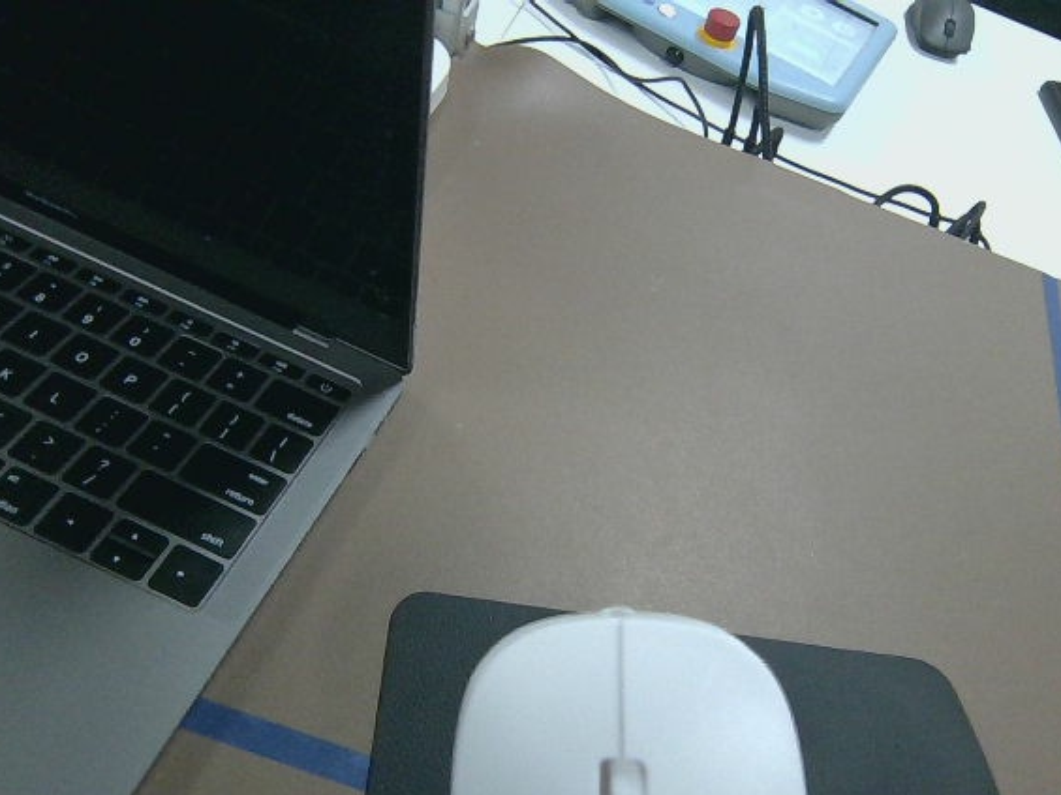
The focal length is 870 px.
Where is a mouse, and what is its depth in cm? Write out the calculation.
Location: (630, 762)
Edge pixels: (453, 755), (800, 755)
Span in the image = 800 - 453 = 347 px
Actual span ≈ 4.9 cm
Distance = focal length * actual span / span in the image = 870 * 4.9 / 347 = 12.3 cm
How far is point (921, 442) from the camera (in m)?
0.404
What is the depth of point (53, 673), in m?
0.244
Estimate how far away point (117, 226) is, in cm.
32.8
